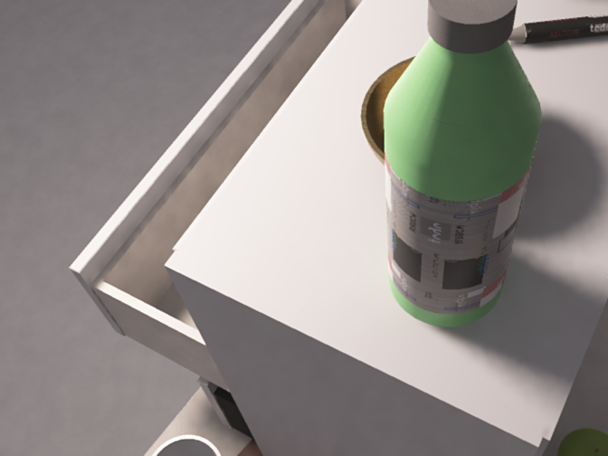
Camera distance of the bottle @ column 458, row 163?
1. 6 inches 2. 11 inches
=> 2
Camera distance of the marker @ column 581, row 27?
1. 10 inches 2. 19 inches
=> 2
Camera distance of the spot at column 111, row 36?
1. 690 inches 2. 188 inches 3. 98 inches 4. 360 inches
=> 3
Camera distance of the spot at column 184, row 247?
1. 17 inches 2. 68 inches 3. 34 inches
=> 1
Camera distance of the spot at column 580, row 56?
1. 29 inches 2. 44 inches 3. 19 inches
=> 3
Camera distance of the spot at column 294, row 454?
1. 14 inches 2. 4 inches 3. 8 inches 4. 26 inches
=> 4
